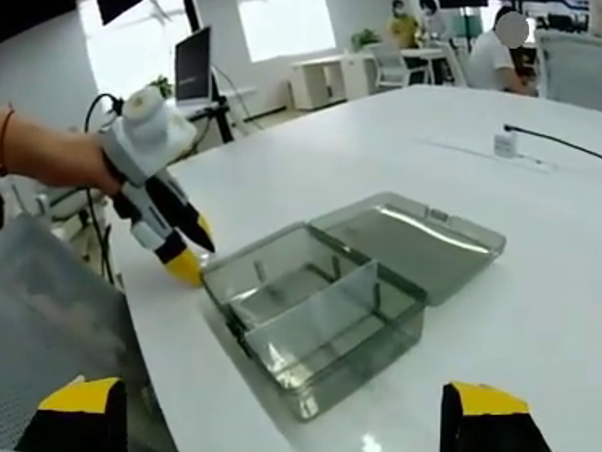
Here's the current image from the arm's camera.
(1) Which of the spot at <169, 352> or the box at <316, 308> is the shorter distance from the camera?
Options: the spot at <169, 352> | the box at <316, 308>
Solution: the box at <316, 308>
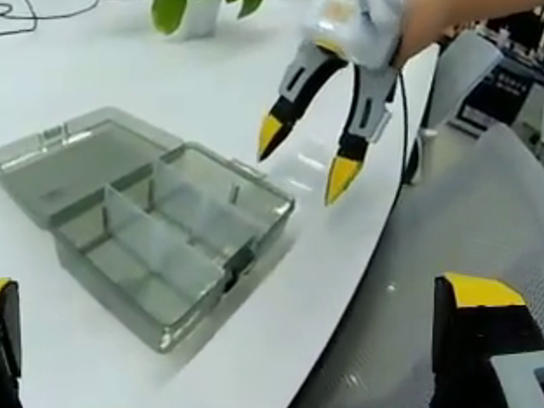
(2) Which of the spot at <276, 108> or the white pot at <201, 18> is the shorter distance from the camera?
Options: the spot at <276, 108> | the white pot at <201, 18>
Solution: the spot at <276, 108>
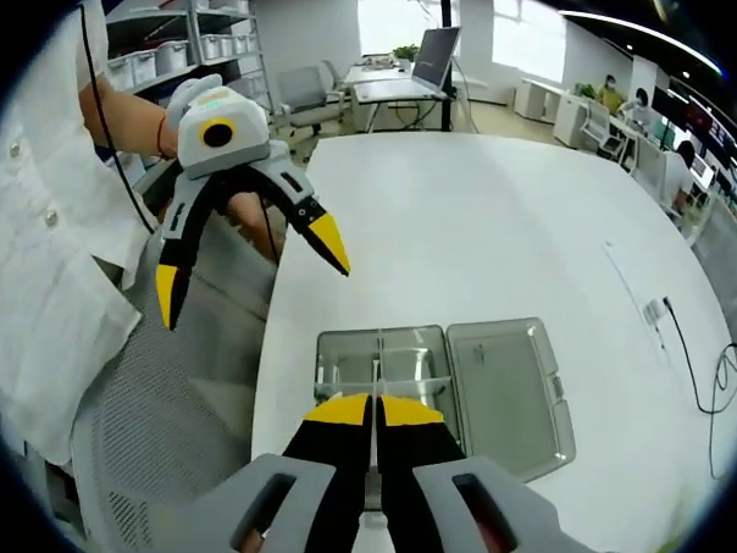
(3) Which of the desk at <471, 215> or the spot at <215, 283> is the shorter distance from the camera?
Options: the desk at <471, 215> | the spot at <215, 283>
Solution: the spot at <215, 283>
